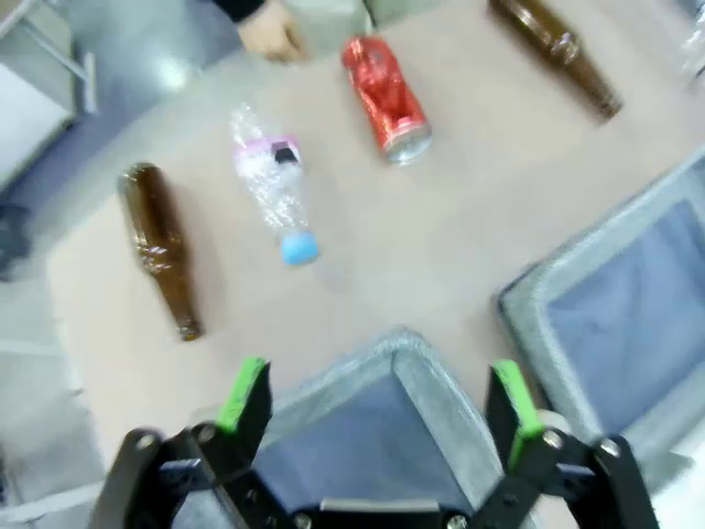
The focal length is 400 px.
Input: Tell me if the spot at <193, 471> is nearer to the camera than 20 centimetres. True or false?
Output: true
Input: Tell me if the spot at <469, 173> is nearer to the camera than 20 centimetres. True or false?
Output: false
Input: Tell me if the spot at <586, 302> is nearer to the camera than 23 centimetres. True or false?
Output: false
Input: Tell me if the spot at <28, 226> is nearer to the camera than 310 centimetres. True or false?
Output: true
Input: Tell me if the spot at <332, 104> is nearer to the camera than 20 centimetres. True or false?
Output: false
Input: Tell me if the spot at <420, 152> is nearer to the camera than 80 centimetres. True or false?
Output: true
